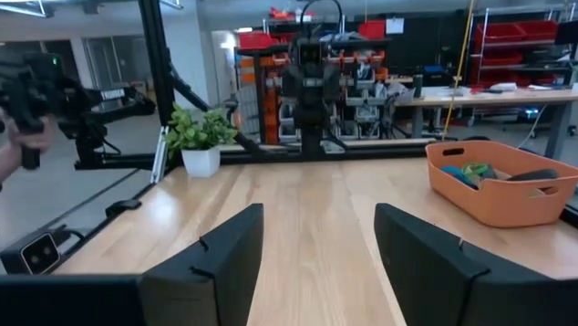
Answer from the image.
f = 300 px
Give me the difference in range between point (x=118, y=52) and point (x=366, y=268), the first being farther. (Unit: meters) Leave out the unit.
3.67
Point (x=366, y=268) is how far from point (x=225, y=68)? (Unit: meters) Leave out the unit.
4.60
Give me the depth of point (x=225, y=68). (Unit: meters) Leave out the unit.
4.54
Can you tell how far point (x=198, y=229) is from the camera? (Unit: meters) Leave out the unit.
0.46
Based on this photo, what's the distance between point (x=198, y=229) and point (x=138, y=270)? (Unit: meters) Leave out the unit.
0.11
what's the real distance point (x=118, y=52) to point (x=490, y=25)
(Unit: meters) Leave out the unit.
5.11
